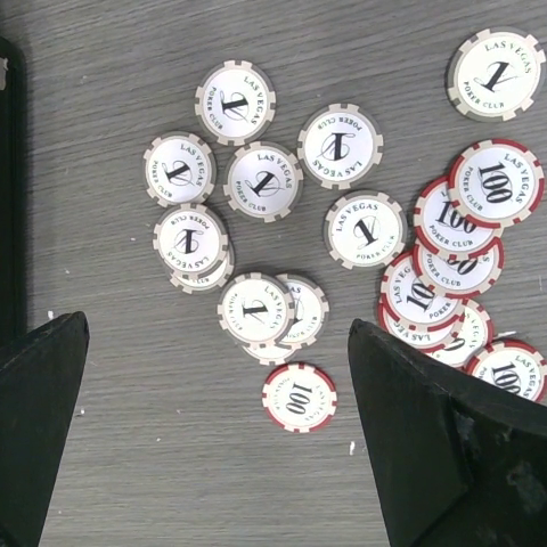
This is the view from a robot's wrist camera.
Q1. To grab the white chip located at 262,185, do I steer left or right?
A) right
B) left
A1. A

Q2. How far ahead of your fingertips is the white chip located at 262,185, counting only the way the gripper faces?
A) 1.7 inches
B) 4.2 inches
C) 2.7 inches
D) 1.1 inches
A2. B

